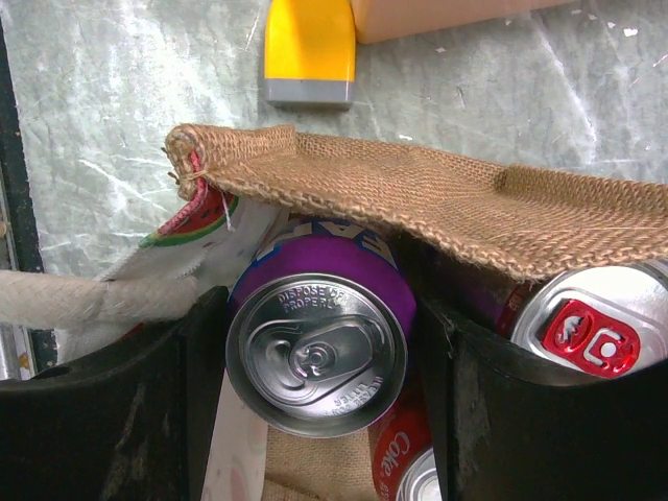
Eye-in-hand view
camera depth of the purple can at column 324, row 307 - 9.7 cm
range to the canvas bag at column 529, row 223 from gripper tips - 7.1 cm
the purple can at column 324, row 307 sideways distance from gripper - 0.1 cm to the left
